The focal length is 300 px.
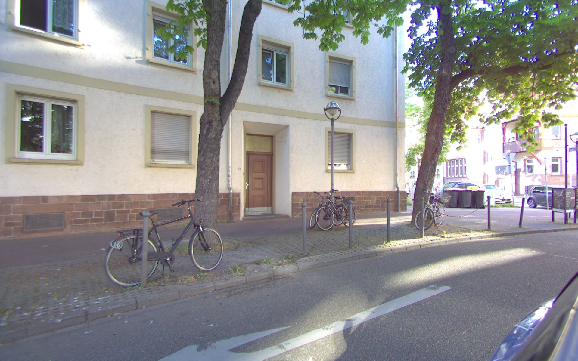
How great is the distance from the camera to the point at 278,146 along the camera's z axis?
11.7 m

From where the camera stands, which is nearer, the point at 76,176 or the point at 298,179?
the point at 76,176

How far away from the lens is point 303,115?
11.7 m

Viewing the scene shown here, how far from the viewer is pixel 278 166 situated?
11.8 m

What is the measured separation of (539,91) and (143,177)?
1416cm

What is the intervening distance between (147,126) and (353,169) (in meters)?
8.03

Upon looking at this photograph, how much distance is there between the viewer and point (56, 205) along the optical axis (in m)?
7.47

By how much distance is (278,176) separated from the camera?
11744 millimetres

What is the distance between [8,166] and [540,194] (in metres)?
26.2

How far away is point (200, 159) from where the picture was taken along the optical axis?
6.21 m

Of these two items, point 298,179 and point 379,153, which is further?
point 379,153

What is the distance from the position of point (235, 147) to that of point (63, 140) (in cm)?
488

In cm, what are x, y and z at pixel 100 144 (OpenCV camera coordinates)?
(-503, -84, 815)

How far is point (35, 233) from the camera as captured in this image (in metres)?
7.20

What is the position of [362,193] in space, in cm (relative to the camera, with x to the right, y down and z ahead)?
(333, 70, 1285)

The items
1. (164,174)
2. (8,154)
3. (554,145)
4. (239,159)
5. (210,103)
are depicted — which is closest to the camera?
(210,103)

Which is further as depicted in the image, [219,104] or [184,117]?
[184,117]

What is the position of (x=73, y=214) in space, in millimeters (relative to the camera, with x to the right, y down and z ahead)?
(-5428, 932, 7683)

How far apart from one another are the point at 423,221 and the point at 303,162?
471 centimetres

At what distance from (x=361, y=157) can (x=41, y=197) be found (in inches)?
429

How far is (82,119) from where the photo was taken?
7.89 meters

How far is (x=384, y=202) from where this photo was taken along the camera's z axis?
13.2 meters

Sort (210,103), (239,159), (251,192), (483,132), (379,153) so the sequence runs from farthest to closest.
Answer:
(483,132) > (379,153) > (251,192) > (239,159) > (210,103)
